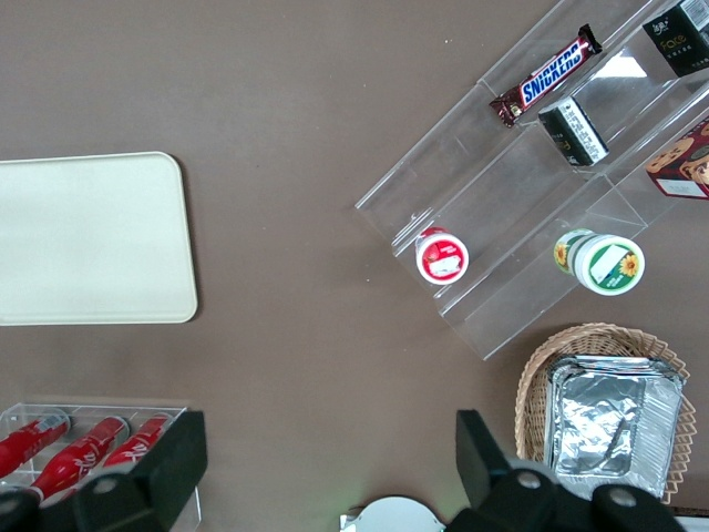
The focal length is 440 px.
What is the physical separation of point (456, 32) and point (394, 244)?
27.9 cm

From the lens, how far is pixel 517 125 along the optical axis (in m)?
0.556

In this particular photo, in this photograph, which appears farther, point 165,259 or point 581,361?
point 165,259

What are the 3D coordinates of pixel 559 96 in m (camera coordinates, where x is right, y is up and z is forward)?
(0.228, 0.191, 0.509)

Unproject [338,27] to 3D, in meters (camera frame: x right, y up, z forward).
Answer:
(-0.029, 0.299, 0.559)

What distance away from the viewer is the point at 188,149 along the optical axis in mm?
612

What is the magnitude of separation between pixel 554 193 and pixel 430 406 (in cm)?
35.6

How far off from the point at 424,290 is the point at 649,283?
30.4 centimetres

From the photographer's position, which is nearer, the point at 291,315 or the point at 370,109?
the point at 370,109

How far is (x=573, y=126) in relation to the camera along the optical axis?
41.0cm

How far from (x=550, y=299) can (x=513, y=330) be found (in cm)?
6.3

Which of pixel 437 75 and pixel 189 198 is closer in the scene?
pixel 437 75

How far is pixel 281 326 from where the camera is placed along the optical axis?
2.163 ft

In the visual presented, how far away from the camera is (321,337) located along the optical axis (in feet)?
2.154

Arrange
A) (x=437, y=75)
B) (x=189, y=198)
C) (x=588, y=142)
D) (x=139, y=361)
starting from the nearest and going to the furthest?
(x=588, y=142), (x=437, y=75), (x=189, y=198), (x=139, y=361)

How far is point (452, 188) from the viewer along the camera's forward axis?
0.594 m

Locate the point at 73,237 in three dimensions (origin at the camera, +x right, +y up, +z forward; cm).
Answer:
(-42.7, 3.7, 65.8)

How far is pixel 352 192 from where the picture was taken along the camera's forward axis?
607mm

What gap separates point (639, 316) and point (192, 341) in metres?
0.653

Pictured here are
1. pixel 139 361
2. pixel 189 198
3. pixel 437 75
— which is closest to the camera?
pixel 437 75

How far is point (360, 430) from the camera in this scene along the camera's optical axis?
2.253 ft

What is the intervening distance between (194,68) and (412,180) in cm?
32.7

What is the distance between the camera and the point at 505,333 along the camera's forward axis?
24.31 inches
